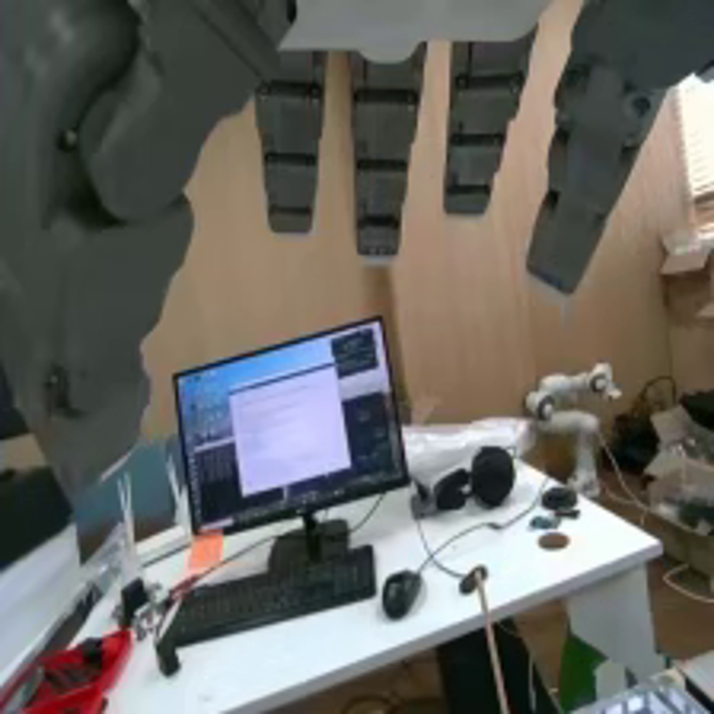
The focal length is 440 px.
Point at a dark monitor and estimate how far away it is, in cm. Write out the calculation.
Location: (304, 428)
Edges: (183, 448), (397, 413)
Span in the image = sqrt((397 - 183)^2 + (448 - 413)^2) = 217 px
Physical span ≈ 52.2 cm
Distance = focal length * physical span / span in the image = 440 * 52.2 / 217 = 105.8 cm
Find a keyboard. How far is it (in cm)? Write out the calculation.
Location: (205, 613)
Edges: (172, 621), (373, 571)
Span in the image = sqrt((373 - 172)^2 + (621 - 571)^2) = 207 px
Physical span ≈ 42.0 cm
Distance = focal length * physical span / span in the image = 440 * 42.0 / 207 = 89.3 cm
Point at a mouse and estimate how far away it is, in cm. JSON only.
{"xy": [403, 588], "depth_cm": 78.6}
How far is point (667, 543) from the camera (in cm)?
200.0
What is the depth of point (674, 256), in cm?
285.3
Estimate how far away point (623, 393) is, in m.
2.951
